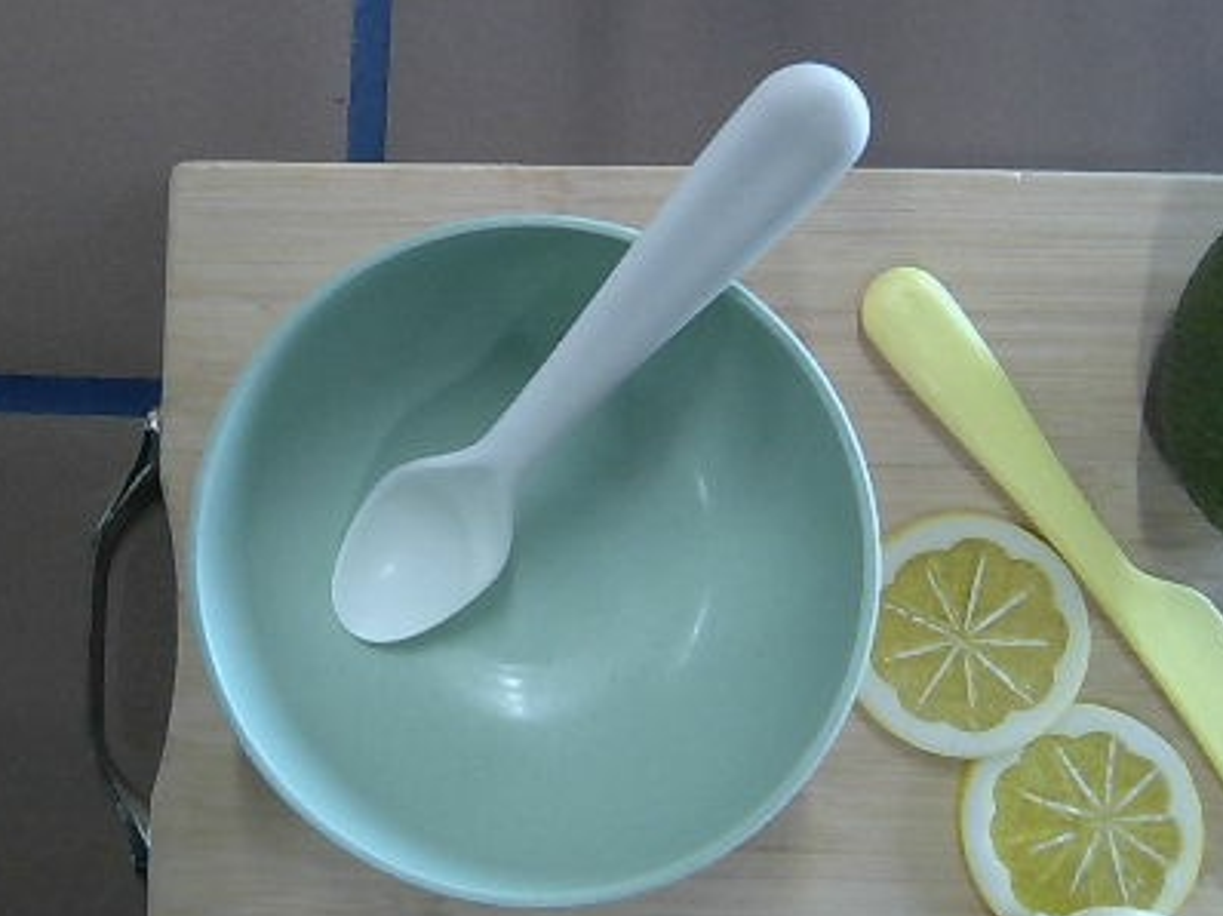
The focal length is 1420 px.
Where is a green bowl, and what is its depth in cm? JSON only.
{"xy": [588, 739], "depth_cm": 31.8}
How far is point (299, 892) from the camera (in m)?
0.351
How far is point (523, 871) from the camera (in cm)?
28.4
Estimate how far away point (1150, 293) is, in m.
0.355
